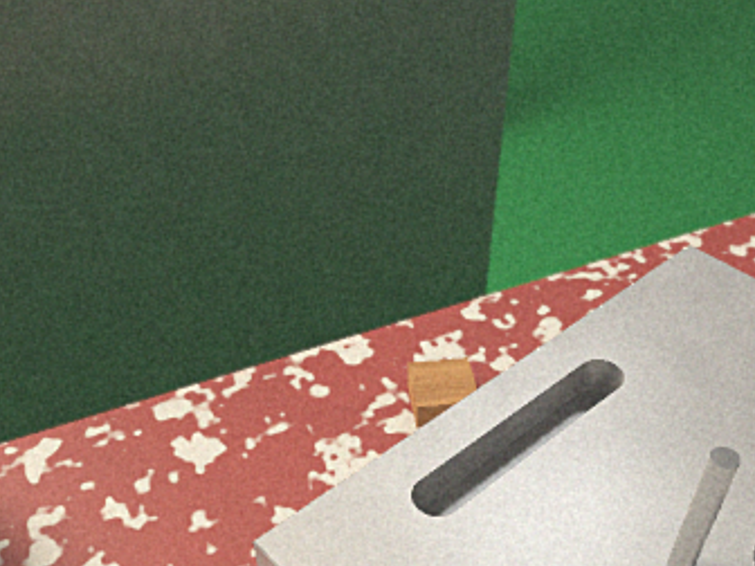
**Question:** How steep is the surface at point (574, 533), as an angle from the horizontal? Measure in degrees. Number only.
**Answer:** 0

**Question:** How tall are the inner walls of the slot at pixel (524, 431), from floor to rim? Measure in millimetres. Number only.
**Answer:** 13

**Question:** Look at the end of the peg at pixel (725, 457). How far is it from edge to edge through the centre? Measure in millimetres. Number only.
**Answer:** 6

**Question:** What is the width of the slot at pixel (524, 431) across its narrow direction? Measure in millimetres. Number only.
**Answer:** 13

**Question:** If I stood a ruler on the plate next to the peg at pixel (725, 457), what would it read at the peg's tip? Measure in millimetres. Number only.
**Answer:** 39

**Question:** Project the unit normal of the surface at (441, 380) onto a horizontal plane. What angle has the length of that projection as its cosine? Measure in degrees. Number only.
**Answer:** 90

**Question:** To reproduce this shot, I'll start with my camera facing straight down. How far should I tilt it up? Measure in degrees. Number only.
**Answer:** 51

